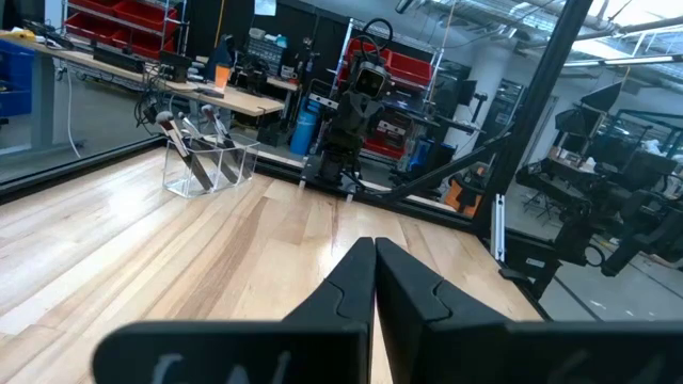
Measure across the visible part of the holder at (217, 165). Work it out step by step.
Physical size ≈ 9.9 cm
Opposite edges: (210, 135), (212, 192)
Size in the image = √((212 - 210)² + (192 - 135)²) = 57 px
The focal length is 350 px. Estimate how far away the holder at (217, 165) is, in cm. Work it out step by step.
Distance from the camera = focal length × physical size / size in the image = 350 × 9.9 / 57 = 60.8 cm
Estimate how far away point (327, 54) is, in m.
4.01
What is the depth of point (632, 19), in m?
3.85
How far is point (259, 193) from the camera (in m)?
0.65
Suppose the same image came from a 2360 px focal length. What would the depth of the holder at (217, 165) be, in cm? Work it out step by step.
Distance from the camera = focal length × physical size / size in the image = 2360 × 9.9 / 57 = 409.9 cm
